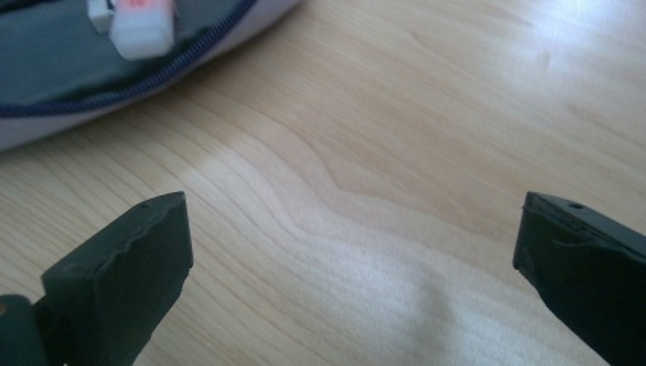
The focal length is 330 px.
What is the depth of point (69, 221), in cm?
13.5
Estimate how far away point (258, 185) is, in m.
0.145
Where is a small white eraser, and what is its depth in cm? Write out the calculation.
Location: (142, 35)
Edges: (110, 30), (172, 30)
Size in pixels = 172 − 110 = 62 px
Actual size ≈ 2.6 cm
Depth = focal length × actual size ÷ size in pixels = 330 × 2.6 ÷ 62 = 13.8 cm
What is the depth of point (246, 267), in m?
0.128
